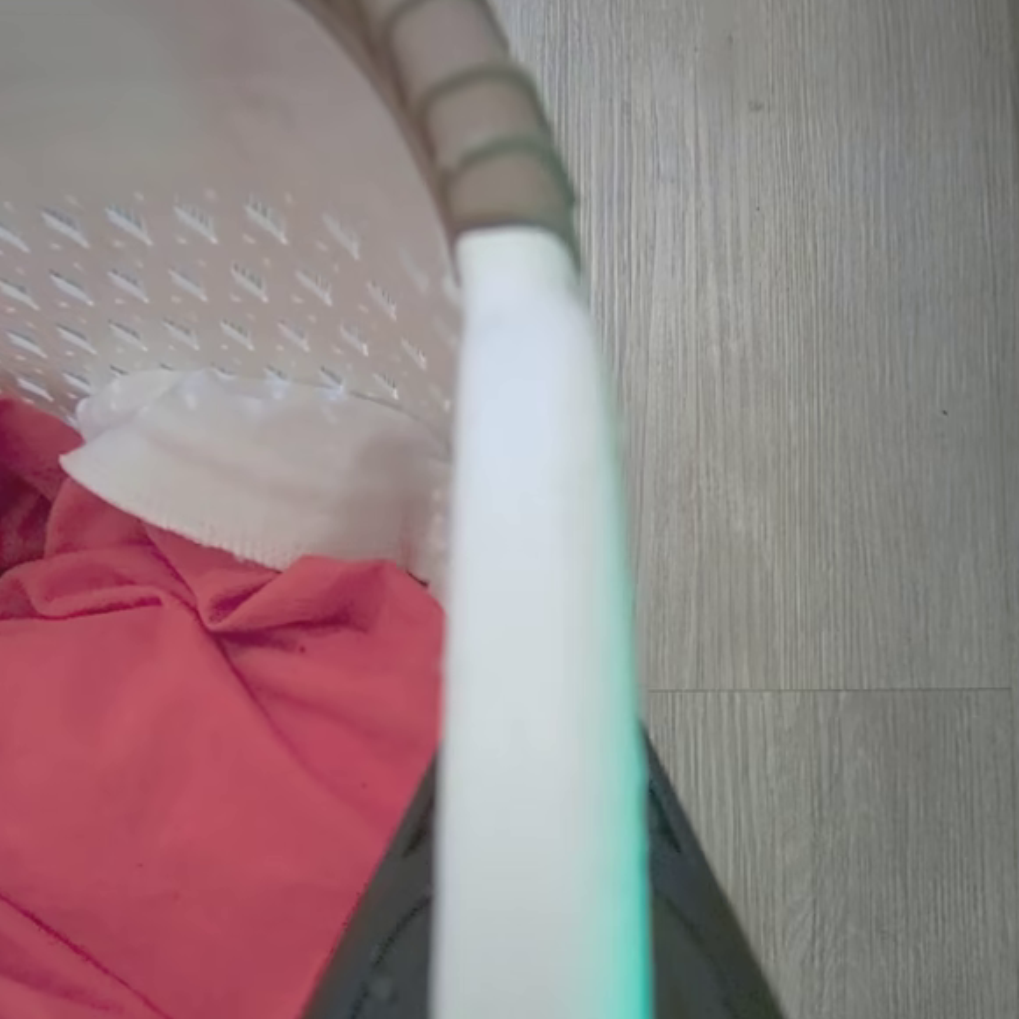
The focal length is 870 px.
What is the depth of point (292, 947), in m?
0.16
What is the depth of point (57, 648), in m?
0.18
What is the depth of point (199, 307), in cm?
17.2
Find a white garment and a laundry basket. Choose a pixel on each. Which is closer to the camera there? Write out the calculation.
White garment: pixel (276, 467), depth ≈ 18.6 cm
Laundry basket: pixel (25, 174), depth ≈ 14.6 cm
Compare the depths: 14.6 < 18.6
Answer: laundry basket
